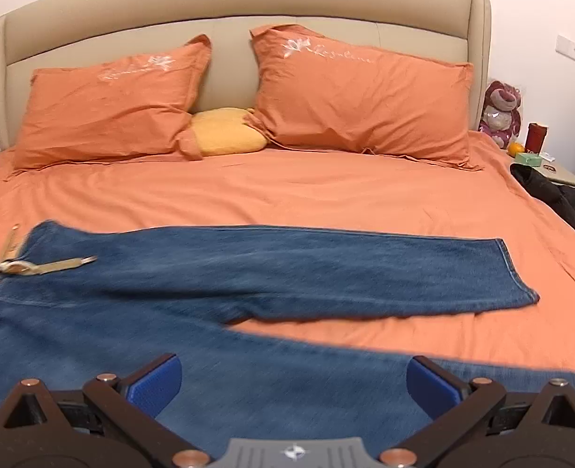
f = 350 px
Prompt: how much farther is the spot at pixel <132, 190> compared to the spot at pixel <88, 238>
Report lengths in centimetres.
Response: 19.8cm

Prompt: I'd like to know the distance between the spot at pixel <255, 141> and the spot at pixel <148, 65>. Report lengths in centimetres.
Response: 40.3cm

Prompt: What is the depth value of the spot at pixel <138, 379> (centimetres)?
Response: 9.3cm

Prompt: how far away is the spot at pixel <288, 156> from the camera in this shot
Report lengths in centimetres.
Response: 88.7cm

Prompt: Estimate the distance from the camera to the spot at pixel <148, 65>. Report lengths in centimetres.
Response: 87.3cm

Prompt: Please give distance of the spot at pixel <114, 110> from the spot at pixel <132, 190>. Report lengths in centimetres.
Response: 29.8cm

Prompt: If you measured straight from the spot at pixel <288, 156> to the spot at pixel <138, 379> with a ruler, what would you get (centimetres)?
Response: 83.2cm

